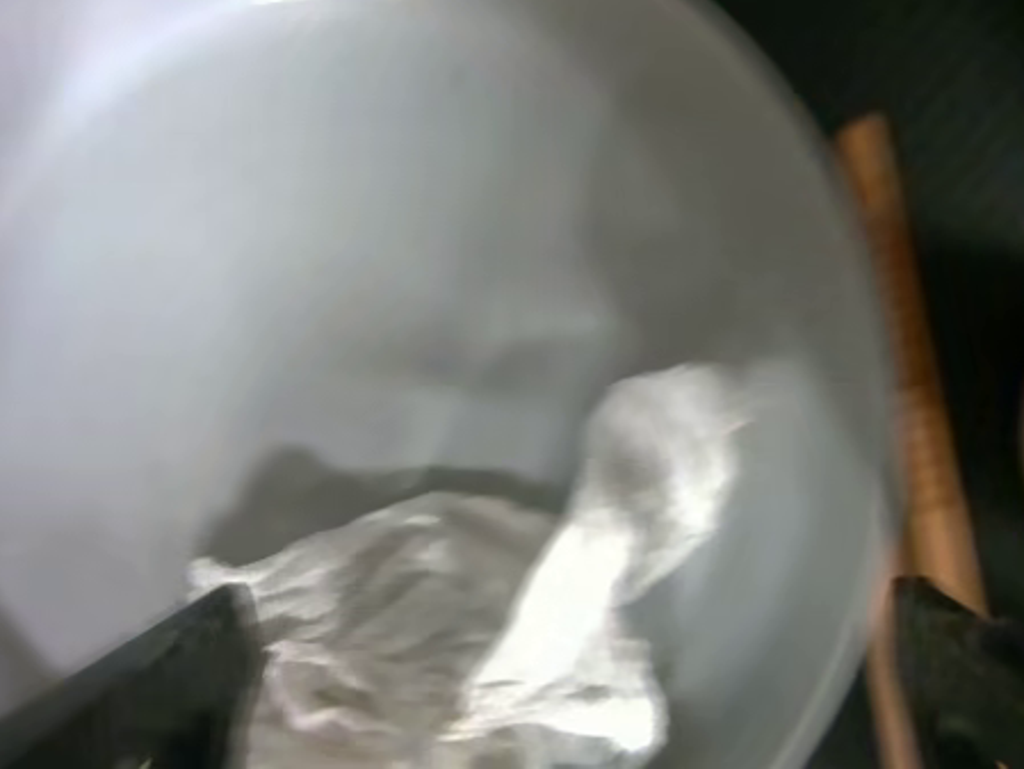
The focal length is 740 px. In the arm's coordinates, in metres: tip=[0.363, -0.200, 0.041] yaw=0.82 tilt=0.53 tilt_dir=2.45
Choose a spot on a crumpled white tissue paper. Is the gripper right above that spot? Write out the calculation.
Crumpled white tissue paper: at (413, 633)
Going straight down, the gripper lands at: (577, 564)
Offset right in the picture ≈ -0.029 m
Offset up in the picture ≈ -0.014 m
Picture right, in the arm's axes = (cos(yaw), sin(yaw)) = (cos(0.82), sin(0.82)) = (0.682, 0.731)
Picture up, in the arm's axes = (-sin(yaw), cos(yaw)) = (-0.731, 0.682)
Move = offset right * picture right + offset up * picture up = -0.029 * (0.682, 0.731) + (-0.014) * (-0.731, 0.682) = (-0.010, -0.031) m
Goal = tip + move = (0.363, -0.200) + (-0.010, -0.031) = (0.353, -0.231) m
Length of the move = sqrt((-0.010)^2 + (-0.031)^2) = 0.033 m
Lined up (within 0.02 m)? 0.033 >= 0.02, so no
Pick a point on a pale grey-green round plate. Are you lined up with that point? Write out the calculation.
Pale grey-green round plate: at (190, 245)
Going straight down, the gripper lands at: (577, 564)
Offset right in the picture ≈ -0.075 m
Offset up in the picture ≈ 0.058 m
Picture right, in the arm's axes = (cos(yaw), sin(yaw)) = (cos(0.82), sin(0.82)) = (0.682, 0.731)
Picture up, in the arm's axes = (-sin(yaw), cos(yaw)) = (-0.731, 0.682)
Move = offset right * picture right + offset up * picture up = -0.075 * (0.682, 0.731) + 0.058 * (-0.731, 0.682) = (-0.094, -0.015) m
Goal = tip + move = (0.363, -0.200) + (-0.094, -0.015) = (0.269, -0.215) m
Length of the move = sqrt((-0.094)^2 + (-0.015)^2) = 0.095 m
Lined up (within 0.02 m)? 0.095 >= 0.02, so no
